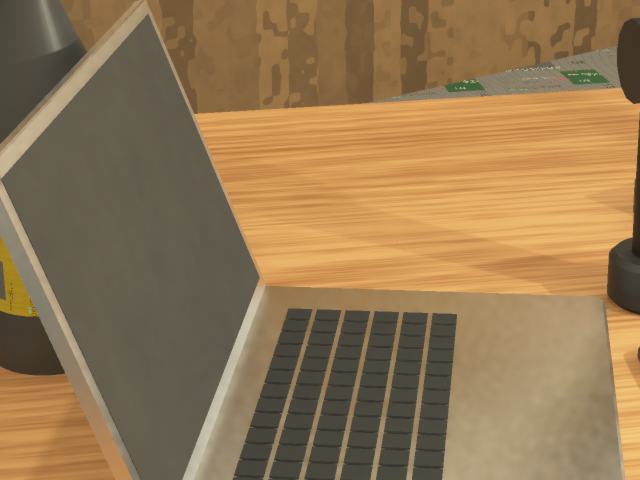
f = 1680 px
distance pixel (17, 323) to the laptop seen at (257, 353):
14.9 centimeters
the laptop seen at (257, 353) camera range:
104.4 centimeters
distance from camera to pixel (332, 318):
109.1 centimeters
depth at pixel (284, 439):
93.6 centimeters
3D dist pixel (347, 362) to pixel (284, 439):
10.6 centimeters
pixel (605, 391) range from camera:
98.9 centimeters
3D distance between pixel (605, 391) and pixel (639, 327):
12.6 centimeters
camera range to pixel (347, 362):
102.8 centimeters
